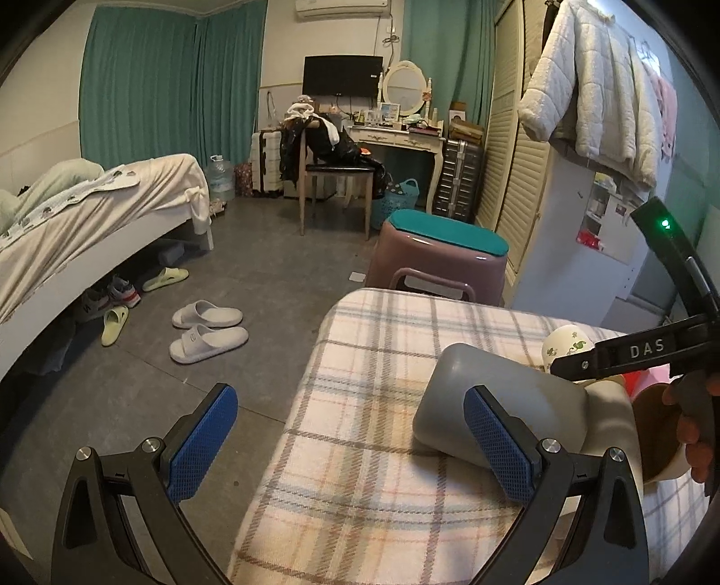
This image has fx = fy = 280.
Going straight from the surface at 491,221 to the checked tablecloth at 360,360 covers 1.89 m.
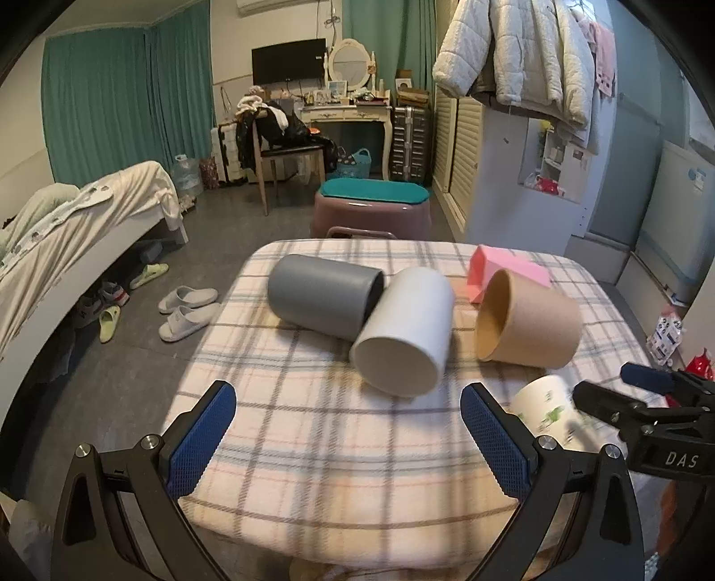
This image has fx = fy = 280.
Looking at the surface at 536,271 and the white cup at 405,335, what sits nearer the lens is the white cup at 405,335.
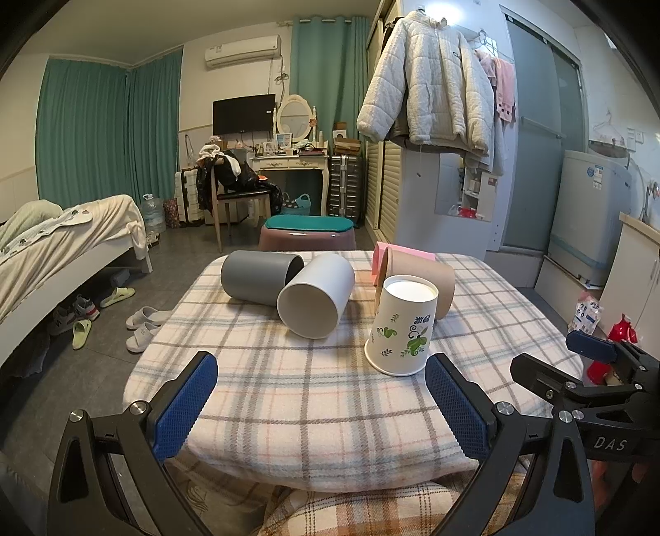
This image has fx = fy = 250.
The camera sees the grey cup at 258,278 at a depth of 0.31 m.
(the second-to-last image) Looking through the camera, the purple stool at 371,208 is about 0.67 m away.
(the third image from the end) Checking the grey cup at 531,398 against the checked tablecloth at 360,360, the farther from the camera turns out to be the checked tablecloth.
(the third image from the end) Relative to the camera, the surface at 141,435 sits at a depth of 0.57 m.
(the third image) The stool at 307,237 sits 0.79 m from the camera.
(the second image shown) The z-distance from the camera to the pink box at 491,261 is 0.27 m.
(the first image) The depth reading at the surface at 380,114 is 1.95 m.
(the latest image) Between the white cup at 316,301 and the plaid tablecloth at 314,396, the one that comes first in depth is the plaid tablecloth.
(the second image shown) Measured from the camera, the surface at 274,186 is 2.26 m away.
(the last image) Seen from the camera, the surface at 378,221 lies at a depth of 2.07 m.
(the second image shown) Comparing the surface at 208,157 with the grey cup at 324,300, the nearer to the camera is the grey cup at 324,300.
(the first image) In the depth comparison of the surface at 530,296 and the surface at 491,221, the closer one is the surface at 530,296.
